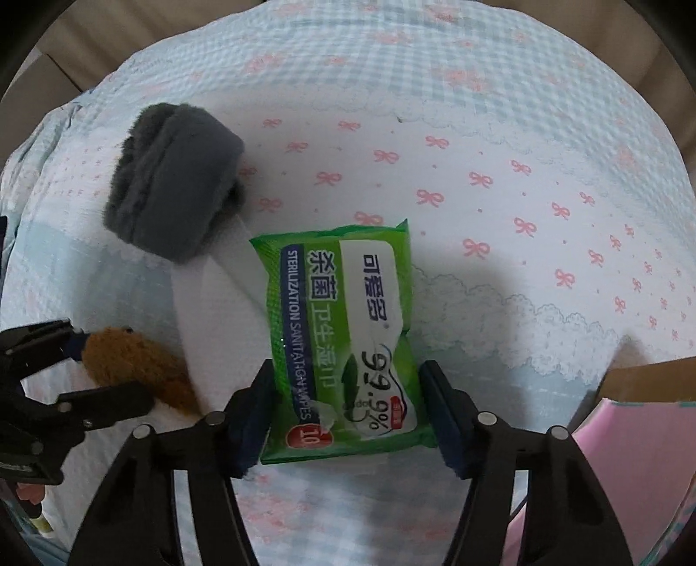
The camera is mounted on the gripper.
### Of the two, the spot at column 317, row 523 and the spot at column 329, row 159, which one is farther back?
spot at column 329, row 159

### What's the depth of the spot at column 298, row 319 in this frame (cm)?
9.9

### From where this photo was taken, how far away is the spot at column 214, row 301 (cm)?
14.0

